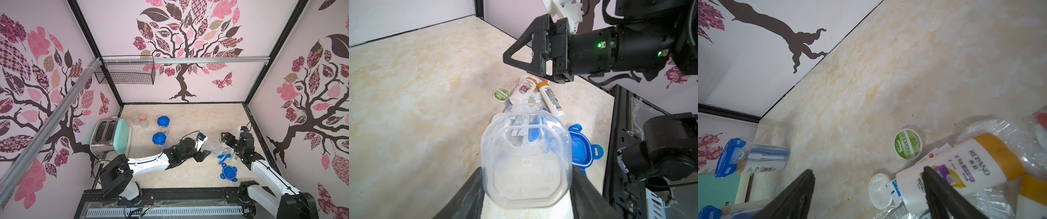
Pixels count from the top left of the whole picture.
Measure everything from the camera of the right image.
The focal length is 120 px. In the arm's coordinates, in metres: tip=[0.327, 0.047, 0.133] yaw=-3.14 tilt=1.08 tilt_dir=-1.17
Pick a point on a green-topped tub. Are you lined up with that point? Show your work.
Green-topped tub: at (908, 144)
Going straight down, the gripper lands at: (908, 175)
Gap right in the picture ≈ -0.006 m
Gap up in the picture ≈ 0.043 m
Picture right, in the arm's axes = (cos(yaw), sin(yaw)) = (cos(-3.14), sin(-3.14)) = (-1.000, -0.002)
Picture up, in the arm's axes = (-sin(yaw), cos(yaw)) = (0.002, -1.000)
Move = gap right * picture right + gap up * picture up = -0.006 * (-1.000, -0.002) + 0.043 * (0.002, -1.000) = (0.006, -0.043) m
New position = tip + move = (0.327, 0.047) + (0.006, -0.043) = (0.333, 0.004) m
Distance to move = sqrt(0.006^2 + (-0.043)^2) = 0.043 m
Lined up (within 0.02 m)? 0.043 >= 0.02, so no
